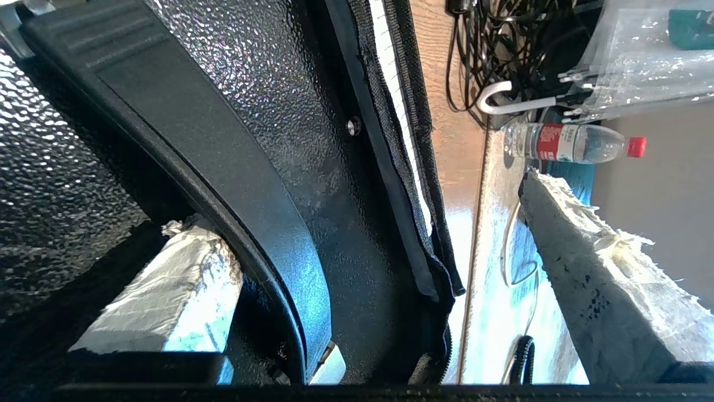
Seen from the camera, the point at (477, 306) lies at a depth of 67.2 cm.
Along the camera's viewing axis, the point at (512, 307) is 81.2 cm out.
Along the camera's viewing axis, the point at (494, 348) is 81.7 cm out.
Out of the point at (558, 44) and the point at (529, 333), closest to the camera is the point at (558, 44).
